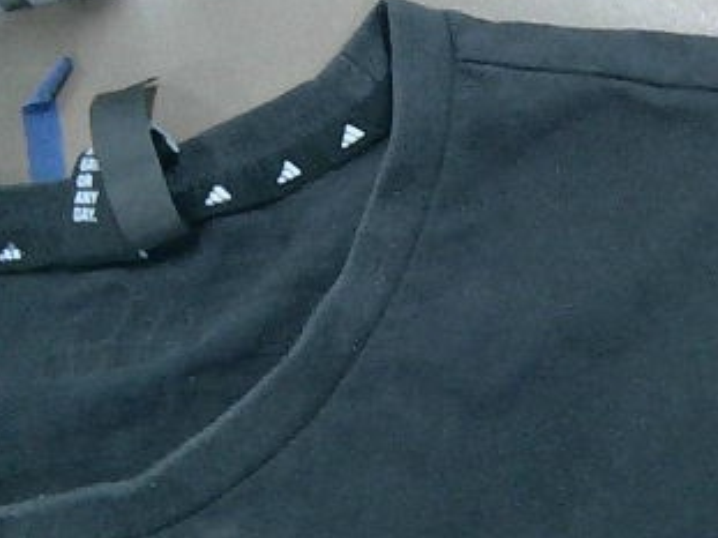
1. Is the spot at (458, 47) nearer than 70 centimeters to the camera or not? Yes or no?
yes
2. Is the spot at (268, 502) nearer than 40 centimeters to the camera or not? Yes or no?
yes
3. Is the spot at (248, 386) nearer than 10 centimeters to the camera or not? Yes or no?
no
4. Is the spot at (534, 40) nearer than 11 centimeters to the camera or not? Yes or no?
no
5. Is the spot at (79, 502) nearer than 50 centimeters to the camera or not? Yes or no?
yes
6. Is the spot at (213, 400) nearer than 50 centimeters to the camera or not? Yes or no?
yes
